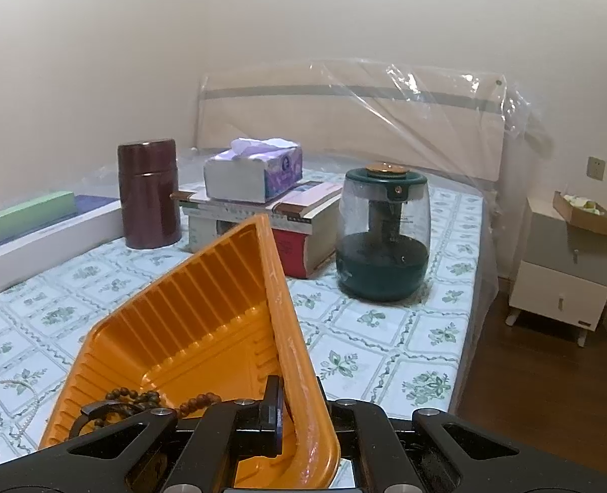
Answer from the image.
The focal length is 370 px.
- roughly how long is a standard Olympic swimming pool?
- A standard Olympic swimming pool is 50 metres long.
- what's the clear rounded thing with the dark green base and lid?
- an electric kettle or glass jar appliance
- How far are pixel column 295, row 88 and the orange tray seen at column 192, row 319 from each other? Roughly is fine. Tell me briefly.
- Approximately 160 cm.
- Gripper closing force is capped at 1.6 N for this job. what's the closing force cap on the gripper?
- 1.6 N
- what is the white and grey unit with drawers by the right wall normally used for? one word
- Storage
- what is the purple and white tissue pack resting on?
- It's resting on a stack of books or boxes on the bed.
